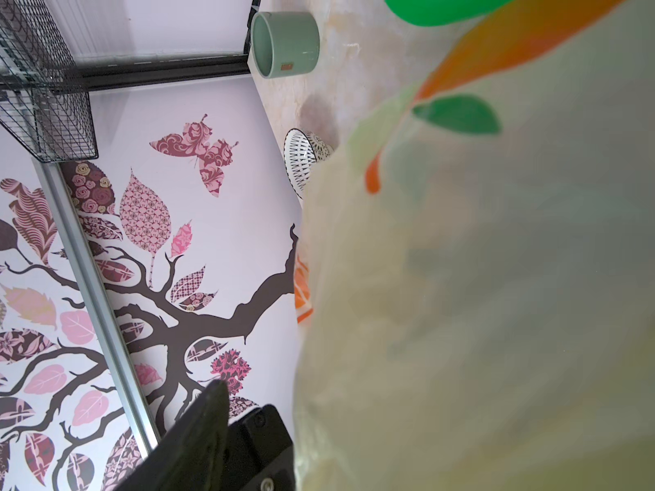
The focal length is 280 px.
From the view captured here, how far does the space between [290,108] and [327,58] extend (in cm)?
15.8

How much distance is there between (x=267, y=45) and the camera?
41.9 centimetres

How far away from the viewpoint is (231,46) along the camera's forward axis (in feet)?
2.03

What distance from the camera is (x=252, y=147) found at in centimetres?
66.8

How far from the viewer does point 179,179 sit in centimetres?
58.5

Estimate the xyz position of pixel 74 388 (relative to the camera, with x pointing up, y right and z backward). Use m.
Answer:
(-0.238, -0.451, -0.469)

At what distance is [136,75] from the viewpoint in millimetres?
547

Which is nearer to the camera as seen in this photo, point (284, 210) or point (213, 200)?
point (213, 200)

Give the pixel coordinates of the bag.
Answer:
(523,297)

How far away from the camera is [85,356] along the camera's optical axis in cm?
48.1

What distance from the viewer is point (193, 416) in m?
0.07

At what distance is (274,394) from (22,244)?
0.55m

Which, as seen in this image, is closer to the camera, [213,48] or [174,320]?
[174,320]

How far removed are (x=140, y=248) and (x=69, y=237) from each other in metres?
0.11

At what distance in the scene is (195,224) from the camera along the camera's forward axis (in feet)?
1.94

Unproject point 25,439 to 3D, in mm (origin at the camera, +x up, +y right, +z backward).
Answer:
(-300, -501, -434)
